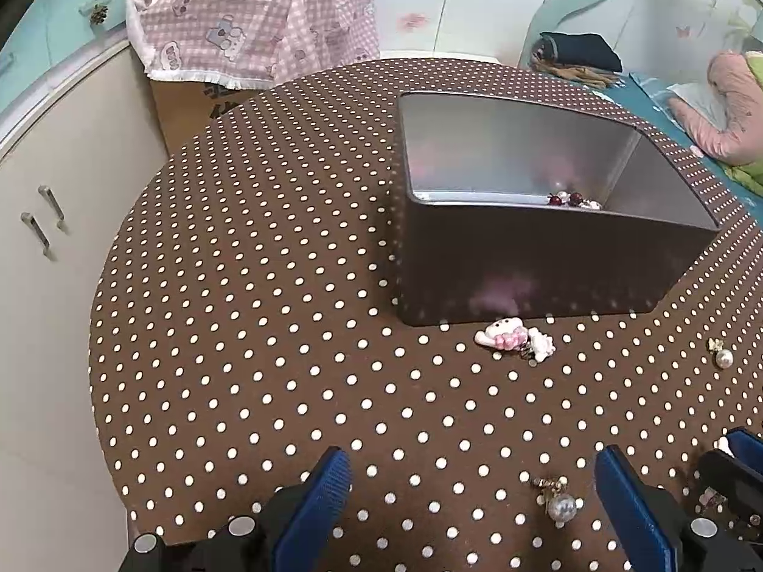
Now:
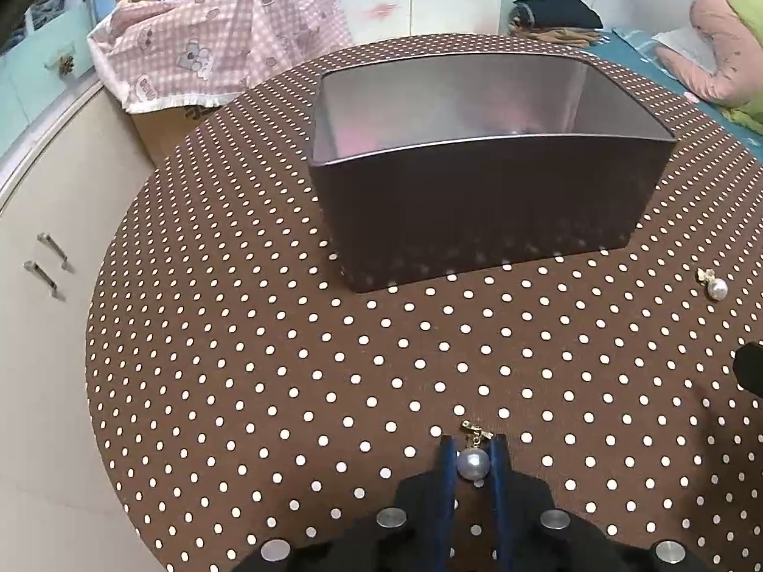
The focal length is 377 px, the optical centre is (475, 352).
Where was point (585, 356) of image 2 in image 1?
[614, 411]
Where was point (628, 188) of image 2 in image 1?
[670, 265]
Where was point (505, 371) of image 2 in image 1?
[546, 420]
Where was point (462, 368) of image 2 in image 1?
[509, 413]
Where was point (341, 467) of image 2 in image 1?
[389, 498]
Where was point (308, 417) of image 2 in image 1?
[357, 445]
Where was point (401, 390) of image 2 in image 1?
[452, 429]
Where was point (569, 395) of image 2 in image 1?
[599, 446]
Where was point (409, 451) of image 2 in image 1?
[458, 488]
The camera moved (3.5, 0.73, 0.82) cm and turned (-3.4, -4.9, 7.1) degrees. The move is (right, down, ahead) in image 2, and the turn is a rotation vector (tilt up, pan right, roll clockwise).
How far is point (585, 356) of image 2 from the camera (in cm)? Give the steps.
In image 1: (614, 411)
Lens distortion: too large to triangulate
Depth ≈ 15.2 cm
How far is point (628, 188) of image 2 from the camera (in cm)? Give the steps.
In image 1: (670, 265)
Lens distortion: too large to triangulate
Depth ≈ 14.3 cm
